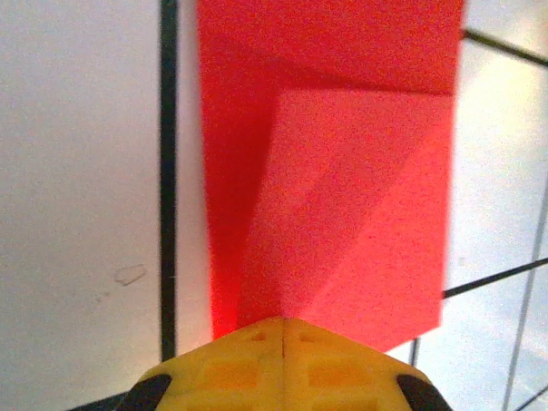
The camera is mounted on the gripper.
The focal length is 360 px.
Under 190 millimetres from the camera, pixel column 421, row 229?
A) Yes
B) No
A) Yes
How much further away from here is pixel column 474, row 381 than pixel column 360, row 3?
A) 86 millimetres
B) 139 millimetres
A) 86 millimetres
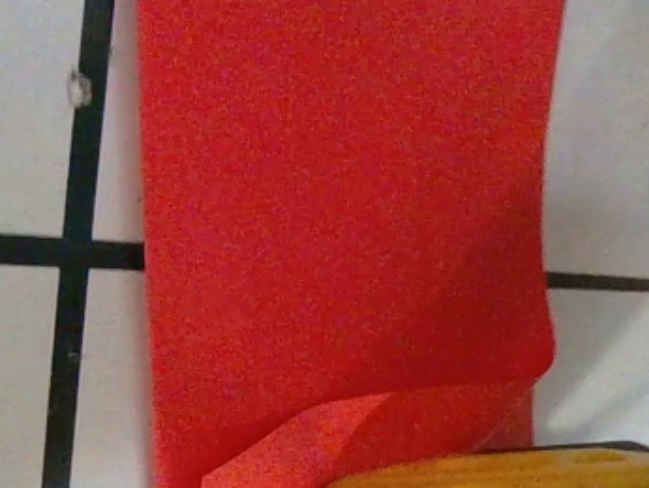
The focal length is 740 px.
Under 50 millimetres from the camera, pixel column 51, row 199?
A) Yes
B) No
B) No
How much further away from here is pixel column 349, row 42 than pixel column 57, row 250?
A) 14 millimetres
B) 26 millimetres
B) 26 millimetres
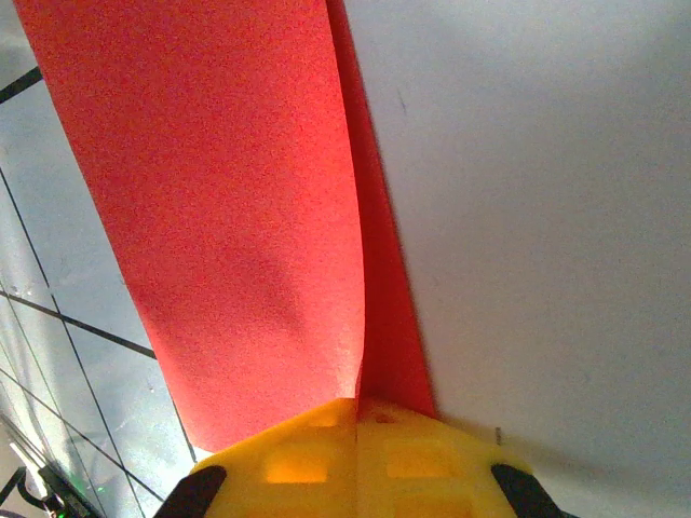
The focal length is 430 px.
Under 60 millimetres from the camera, pixel column 183, row 64?
A) Yes
B) No
B) No
How much further away from here is pixel column 117, row 259 than pixel column 361, row 255?
A) 123 millimetres
B) 60 millimetres
C) 29 millimetres
B) 60 millimetres
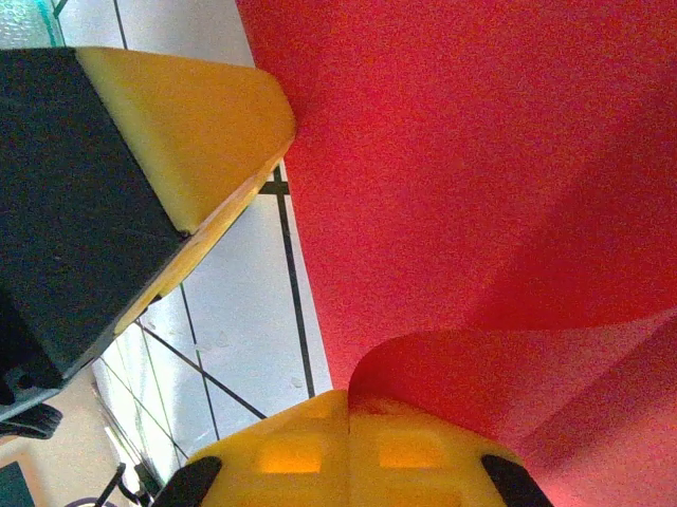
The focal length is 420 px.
Under 190 millimetres from the camera, pixel column 489, row 195?
A) Yes
B) No
A) Yes
